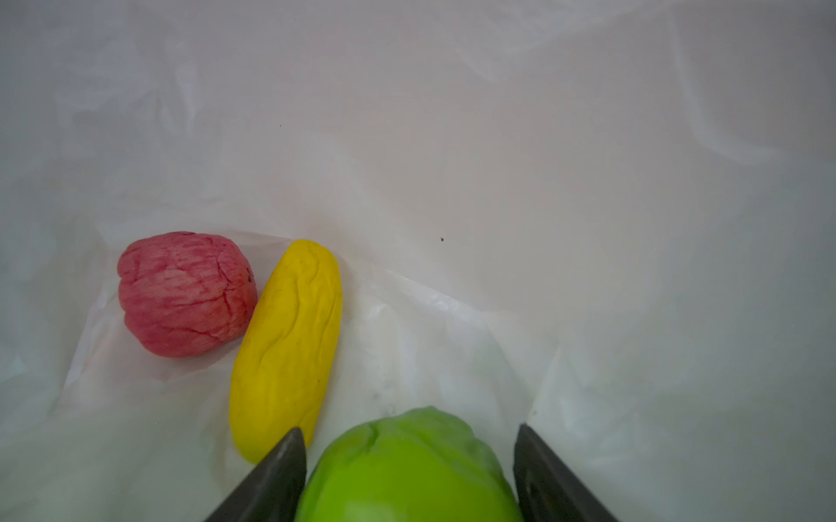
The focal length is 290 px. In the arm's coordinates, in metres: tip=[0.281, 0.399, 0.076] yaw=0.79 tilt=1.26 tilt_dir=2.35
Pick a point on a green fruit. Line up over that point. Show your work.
Green fruit: at (408, 470)
Where the gripper would land: (406, 443)
Gap right in the picture ~ -0.001 m
Gap up in the picture ~ -0.012 m
Picture right, in the arm's axes = (cos(yaw), sin(yaw)) = (cos(0.79), sin(0.79)) = (0.704, 0.710)
Picture up, in the arm's axes = (-sin(yaw), cos(yaw)) = (-0.710, 0.704)
Move = gap right * picture right + gap up * picture up = -0.001 * (0.704, 0.710) + (-0.012) * (-0.710, 0.704) = (0.008, -0.009) m
New position = tip + move = (0.281, 0.399) + (0.008, -0.009) = (0.289, 0.390) m
Length of the move = sqrt(0.008**2 + (-0.009)**2) = 0.012 m
Lined up before the move (within 0.02 m)? 0.012 < 0.02, so yes
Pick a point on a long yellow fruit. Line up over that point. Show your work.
Long yellow fruit: at (288, 344)
Where the gripper would land: (406, 443)
Gap right in the picture ~ -0.063 m
Gap up in the picture ~ 0.056 m
Picture right, in the arm's axes = (cos(yaw), sin(yaw)) = (cos(0.79), sin(0.79)) = (0.704, 0.710)
Picture up, in the arm's axes = (-sin(yaw), cos(yaw)) = (-0.710, 0.704)
Move = gap right * picture right + gap up * picture up = -0.063 * (0.704, 0.710) + 0.056 * (-0.710, 0.704) = (-0.084, -0.005) m
New position = tip + move = (0.281, 0.399) + (-0.084, -0.005) = (0.197, 0.394) m
Length of the move = sqrt((-0.084)**2 + (-0.005)**2) = 0.084 m
Lined up before the move (within 0.02 m)? 0.084 >= 0.02, so no
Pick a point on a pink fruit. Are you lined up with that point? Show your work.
Pink fruit: at (186, 294)
Where the gripper would land: (406, 443)
Gap right in the picture ~ -0.123 m
Gap up in the picture ~ 0.079 m
Picture right, in the arm's axes = (cos(yaw), sin(yaw)) = (cos(0.79), sin(0.79)) = (0.704, 0.710)
Picture up, in the arm's axes = (-sin(yaw), cos(yaw)) = (-0.710, 0.704)
Move = gap right * picture right + gap up * picture up = -0.123 * (0.704, 0.710) + 0.079 * (-0.710, 0.704) = (-0.143, -0.032) m
New position = tip + move = (0.281, 0.399) + (-0.143, -0.032) = (0.138, 0.367) m
Length of the move = sqrt((-0.143)**2 + (-0.032)**2) = 0.147 m
Lined up (within 0.02 m)? 0.147 >= 0.02, so no
